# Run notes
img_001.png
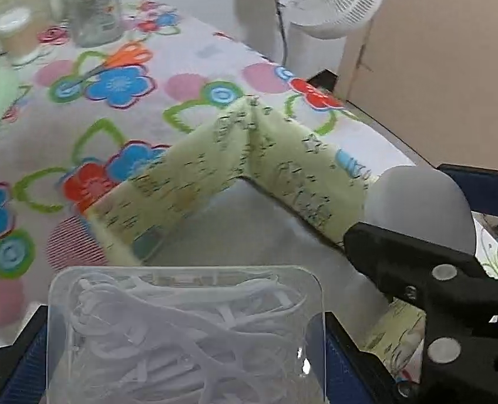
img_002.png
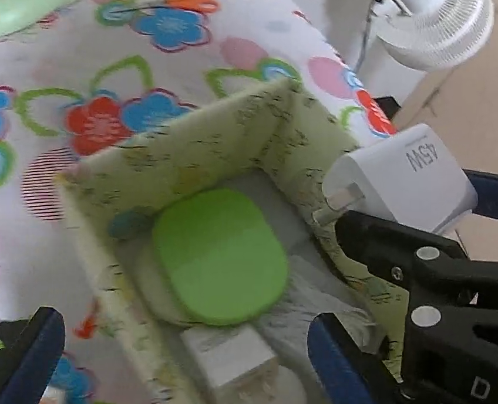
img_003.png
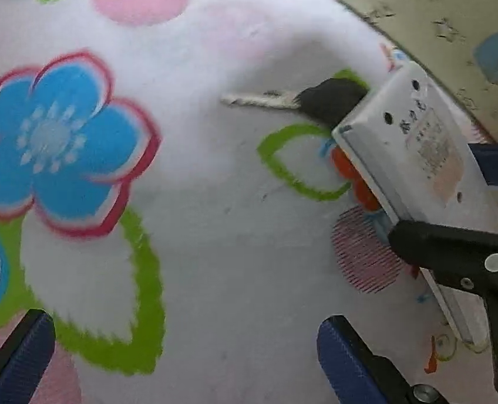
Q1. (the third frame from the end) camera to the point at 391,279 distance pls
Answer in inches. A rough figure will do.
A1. 4 inches.

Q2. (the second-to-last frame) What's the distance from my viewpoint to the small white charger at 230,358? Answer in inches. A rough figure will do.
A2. 7 inches.

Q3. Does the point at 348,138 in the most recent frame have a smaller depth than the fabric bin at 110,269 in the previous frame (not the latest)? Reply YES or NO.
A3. YES.

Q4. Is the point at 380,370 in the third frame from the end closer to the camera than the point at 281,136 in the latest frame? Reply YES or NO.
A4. YES.

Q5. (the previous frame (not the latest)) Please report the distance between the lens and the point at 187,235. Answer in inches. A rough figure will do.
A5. 9 inches.

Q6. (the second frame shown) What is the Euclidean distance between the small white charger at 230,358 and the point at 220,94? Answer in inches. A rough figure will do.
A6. 9 inches.

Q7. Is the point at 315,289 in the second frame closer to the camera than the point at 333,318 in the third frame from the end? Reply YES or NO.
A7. NO.

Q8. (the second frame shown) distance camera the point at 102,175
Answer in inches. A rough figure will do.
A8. 6 inches.

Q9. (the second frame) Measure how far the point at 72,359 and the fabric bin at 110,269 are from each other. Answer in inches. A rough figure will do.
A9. 4 inches.

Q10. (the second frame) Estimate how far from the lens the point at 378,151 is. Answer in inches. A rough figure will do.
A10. 5 inches.

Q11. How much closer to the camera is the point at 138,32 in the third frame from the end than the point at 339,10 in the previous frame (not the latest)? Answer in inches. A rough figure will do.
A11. 12 inches.

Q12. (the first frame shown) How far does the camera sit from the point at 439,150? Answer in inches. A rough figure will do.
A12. 52 inches.

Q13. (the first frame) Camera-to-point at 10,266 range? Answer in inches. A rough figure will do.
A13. 11 inches.

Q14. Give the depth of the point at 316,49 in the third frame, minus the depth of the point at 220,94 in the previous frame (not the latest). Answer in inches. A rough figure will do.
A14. -6 inches.

